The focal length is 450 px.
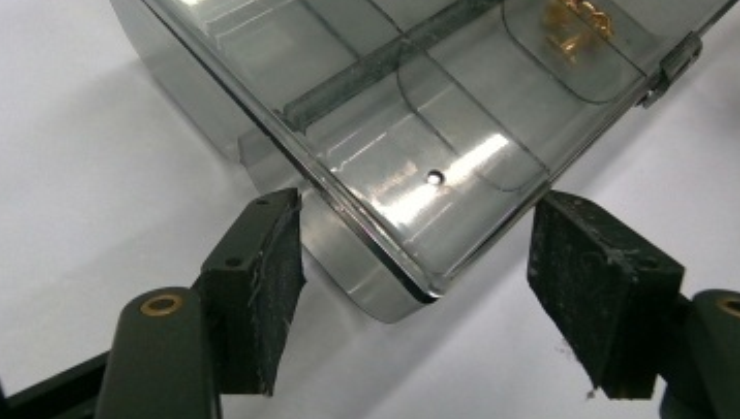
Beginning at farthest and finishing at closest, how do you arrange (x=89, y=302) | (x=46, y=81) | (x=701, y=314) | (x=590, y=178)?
1. (x=590, y=178)
2. (x=46, y=81)
3. (x=89, y=302)
4. (x=701, y=314)

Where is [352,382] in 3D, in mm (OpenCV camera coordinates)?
(-5, 47, 120)

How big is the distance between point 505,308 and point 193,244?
9.4cm

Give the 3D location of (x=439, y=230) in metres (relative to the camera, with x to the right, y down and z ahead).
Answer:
(0.021, 0.006, 0.139)

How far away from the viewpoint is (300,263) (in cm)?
10.0

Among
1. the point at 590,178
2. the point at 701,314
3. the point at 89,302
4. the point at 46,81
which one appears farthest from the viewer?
the point at 590,178

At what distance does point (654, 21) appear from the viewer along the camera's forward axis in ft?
0.653

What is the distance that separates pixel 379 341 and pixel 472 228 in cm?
4.6

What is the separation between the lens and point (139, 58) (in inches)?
5.86

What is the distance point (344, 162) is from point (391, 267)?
2.56 inches

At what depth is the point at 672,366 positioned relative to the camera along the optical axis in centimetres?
6.3

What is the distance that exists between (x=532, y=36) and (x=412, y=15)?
4.9cm

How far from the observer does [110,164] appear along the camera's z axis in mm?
133

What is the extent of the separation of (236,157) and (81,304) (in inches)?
2.21

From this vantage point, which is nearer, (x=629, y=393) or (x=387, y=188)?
(x=629, y=393)

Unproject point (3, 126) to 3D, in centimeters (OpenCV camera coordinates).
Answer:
(-10.8, -2.4, 13.2)

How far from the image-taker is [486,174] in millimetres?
151

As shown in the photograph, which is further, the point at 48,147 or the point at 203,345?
the point at 48,147

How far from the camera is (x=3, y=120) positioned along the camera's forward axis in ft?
0.435

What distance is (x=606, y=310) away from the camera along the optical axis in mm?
67

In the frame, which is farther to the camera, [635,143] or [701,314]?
[635,143]

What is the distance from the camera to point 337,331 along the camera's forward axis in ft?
0.408
